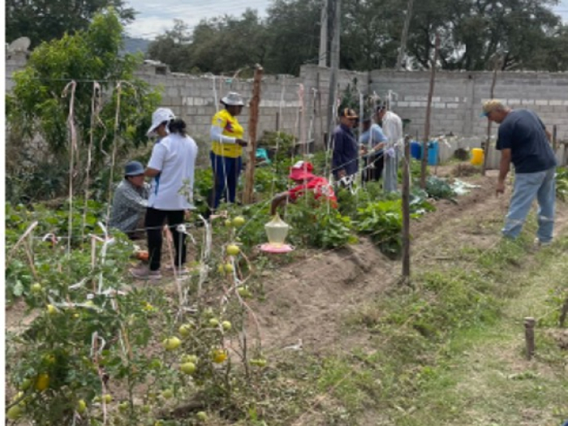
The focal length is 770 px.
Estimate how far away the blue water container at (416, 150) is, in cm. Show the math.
Endpoints: (416, 140), (416, 159)
Physical span ≈ 36.3 cm
Apparent span = 159 - 140 = 19 px
Distance from the camera = focal length · physical span / apparent span = 770 · 36.3 / 19 = 1471.1 cm
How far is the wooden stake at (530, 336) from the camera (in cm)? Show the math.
Endpoints: (529, 317), (529, 359)
Physical span ≈ 27.2 cm
Apparent span = 359 - 317 = 42 px
Distance from the camera = focal length · physical span / apparent span = 770 · 27.2 / 42 = 498.7 cm
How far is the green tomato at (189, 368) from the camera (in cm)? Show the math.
Endpoints: (180, 367), (196, 367)
Physical span ≈ 7.0 cm
Apparent span = 196 - 180 = 16 px
Distance from the camera = focal length · physical span / apparent span = 770 · 7.0 / 16 = 336.9 cm
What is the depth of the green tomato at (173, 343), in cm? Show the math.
Endpoints: (162, 343), (181, 343)
Physical span ≈ 7.9 cm
Apparent span = 181 - 162 = 19 px
Distance from the camera = focal length · physical span / apparent span = 770 · 7.9 / 19 = 320.2 cm
